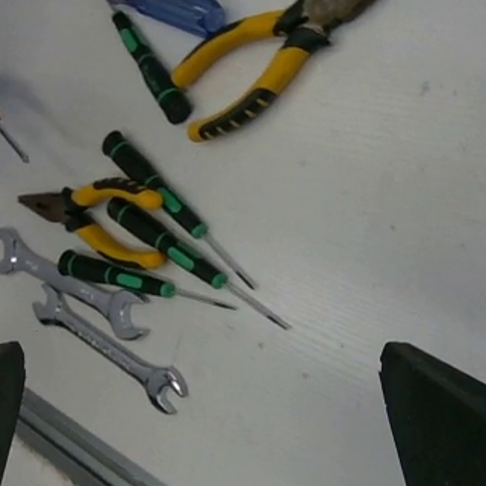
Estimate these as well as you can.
in this photo, which way does the blue-handled screwdriver located at column 171, row 5 have to slide to end up at the pliers located at column 315, row 15: right or left?
right
Moving the gripper 200 mm ahead, are its fingertips carried past the blue-handled screwdriver located at column 171, row 5?
No.
